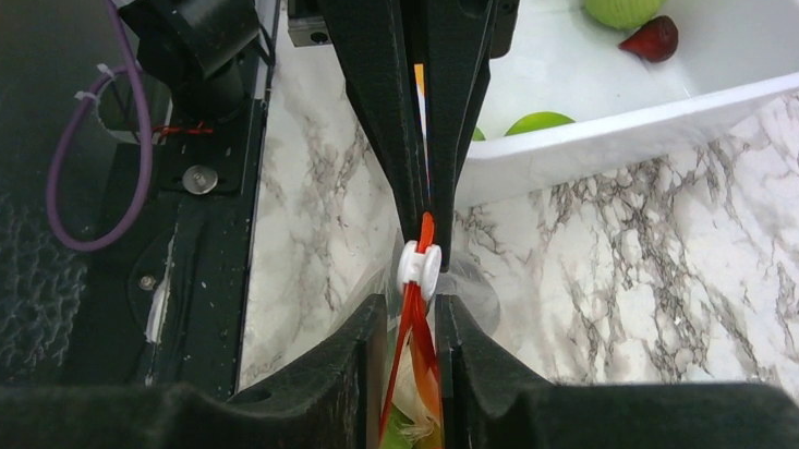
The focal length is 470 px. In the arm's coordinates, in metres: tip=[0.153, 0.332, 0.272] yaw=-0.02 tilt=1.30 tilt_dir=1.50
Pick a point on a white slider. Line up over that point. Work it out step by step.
White slider: pixel (419, 266)
Where the gripper would land: (412, 302)
Gap right in the image ≈ -0.001 m
Gap up in the image ≈ 0.004 m
Image right, in the arm's axes = (cos(yaw), sin(yaw)) = (cos(-0.02), sin(-0.02)) = (1.000, -0.020)
Image up, in the arm's axes = (-sin(yaw), cos(yaw)) = (0.020, 1.000)
Move = gap right · image right + gap up · image up = -0.001 · (1.000, -0.020) + 0.004 · (0.020, 1.000) = (-0.001, 0.004) m
Target = tip + move = (0.153, 0.332) + (-0.001, 0.004) = (0.152, 0.336) m
Distance to move = √((-0.001)² + 0.004²) = 0.004 m
Lined up already (within 0.02 m)? 0.004 < 0.02, so yes
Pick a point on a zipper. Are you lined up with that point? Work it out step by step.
Zipper: pixel (413, 303)
Where the gripper would land: (412, 302)
Gap right in the image ≈ -0.002 m
Gap up in the image ≈ -0.006 m
Image right, in the arm's axes = (cos(yaw), sin(yaw)) = (cos(-0.02), sin(-0.02)) = (1.000, -0.020)
Image up, in the arm's axes = (-sin(yaw), cos(yaw)) = (0.020, 1.000)
Move = gap right · image right + gap up · image up = -0.002 · (1.000, -0.020) + (-0.006) · (0.020, 1.000) = (-0.002, -0.006) m
Target = tip + move = (0.153, 0.332) + (-0.002, -0.006) = (0.151, 0.326) m
Distance to move = √((-0.002)² + (-0.006)²) = 0.006 m
Lined up (within 0.02 m)? 0.006 < 0.02, so yes
